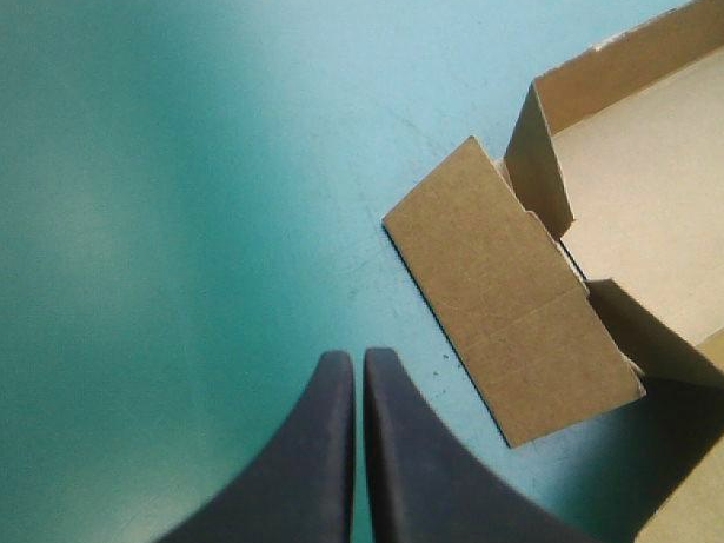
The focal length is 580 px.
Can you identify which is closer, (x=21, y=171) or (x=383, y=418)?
(x=383, y=418)

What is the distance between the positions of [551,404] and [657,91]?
0.255 m

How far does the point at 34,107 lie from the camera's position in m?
0.462

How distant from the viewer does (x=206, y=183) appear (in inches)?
17.36

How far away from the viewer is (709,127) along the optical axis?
43.1 centimetres

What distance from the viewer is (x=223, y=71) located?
1.529 ft

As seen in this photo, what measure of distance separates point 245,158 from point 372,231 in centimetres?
11.6

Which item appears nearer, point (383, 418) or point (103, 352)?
point (383, 418)

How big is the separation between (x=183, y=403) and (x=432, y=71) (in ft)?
1.028

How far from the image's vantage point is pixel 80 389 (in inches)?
15.95

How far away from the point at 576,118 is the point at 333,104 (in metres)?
0.182

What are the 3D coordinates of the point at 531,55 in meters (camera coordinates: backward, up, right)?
(-0.462, 0.173, 0.135)

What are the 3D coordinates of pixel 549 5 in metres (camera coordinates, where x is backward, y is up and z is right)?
(-0.473, 0.219, 0.153)

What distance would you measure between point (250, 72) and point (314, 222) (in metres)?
0.141

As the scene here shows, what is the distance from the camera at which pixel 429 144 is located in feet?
1.459

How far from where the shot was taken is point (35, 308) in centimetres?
42.0

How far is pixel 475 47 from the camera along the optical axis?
0.466 meters

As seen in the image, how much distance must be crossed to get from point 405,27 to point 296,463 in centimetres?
45.7

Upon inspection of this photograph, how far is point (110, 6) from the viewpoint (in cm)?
48.5

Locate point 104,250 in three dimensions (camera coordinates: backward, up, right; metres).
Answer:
(-0.429, 0.016, -0.190)

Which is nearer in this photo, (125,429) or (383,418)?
(383,418)
